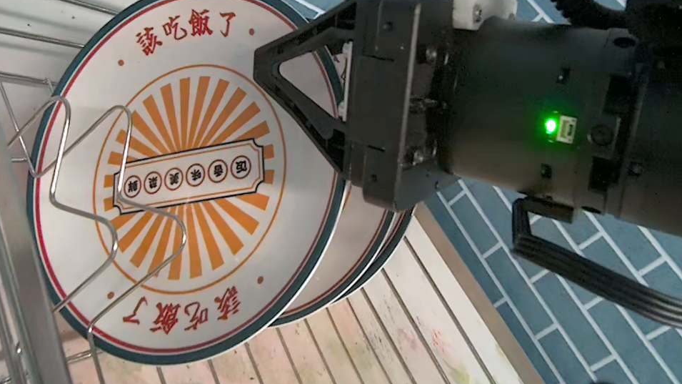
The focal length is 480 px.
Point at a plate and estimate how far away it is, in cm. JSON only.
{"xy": [222, 161], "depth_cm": 25.0}
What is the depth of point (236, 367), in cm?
31.1
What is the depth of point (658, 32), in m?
0.133
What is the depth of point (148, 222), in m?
0.254
